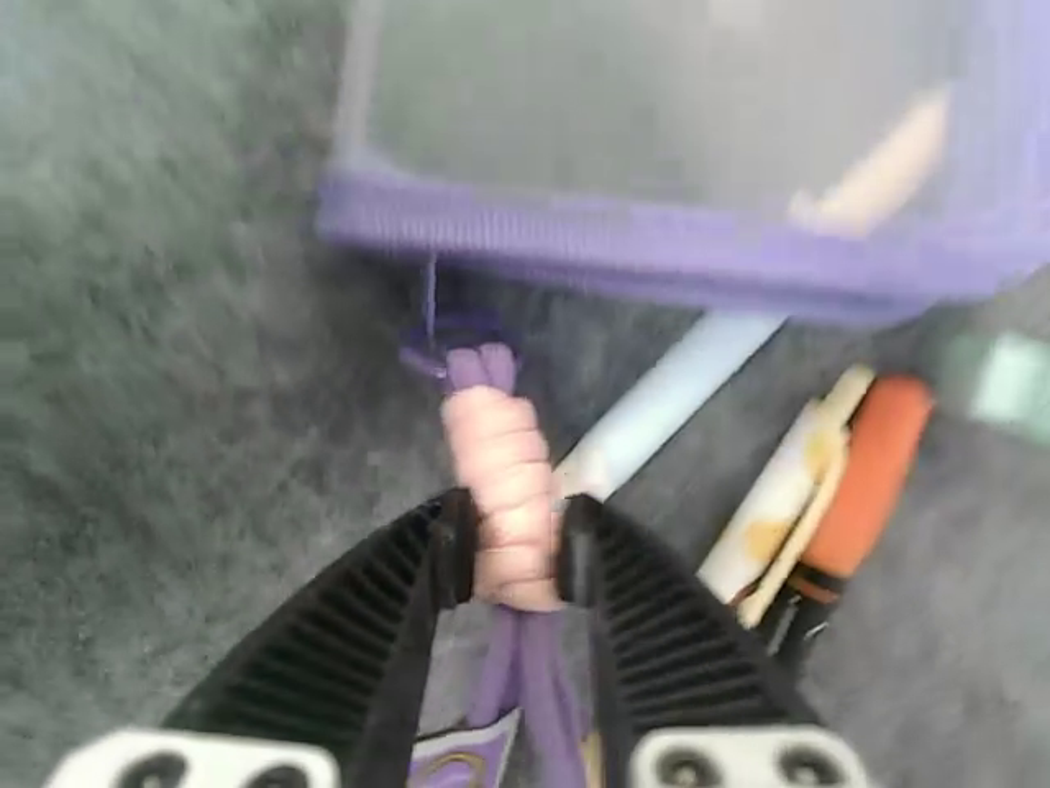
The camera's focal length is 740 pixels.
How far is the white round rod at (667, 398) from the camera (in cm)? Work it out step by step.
Actual size ≈ 1.2 cm
Edges: (643, 374), (688, 419)
Apparent size = √((688 - 643)² + (419 - 374)²) = 64 px
Depth = focal length · actual size / apparent size = 740 · 1.2 / 64 = 13.9 cm
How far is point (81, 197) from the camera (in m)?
0.14
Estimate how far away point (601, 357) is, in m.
0.15
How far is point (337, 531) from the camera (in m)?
0.15
